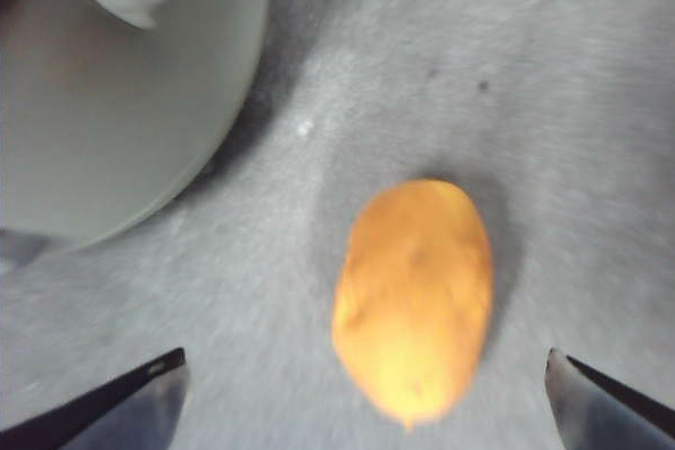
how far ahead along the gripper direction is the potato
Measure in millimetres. Roughly 51 mm.
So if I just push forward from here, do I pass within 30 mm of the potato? yes
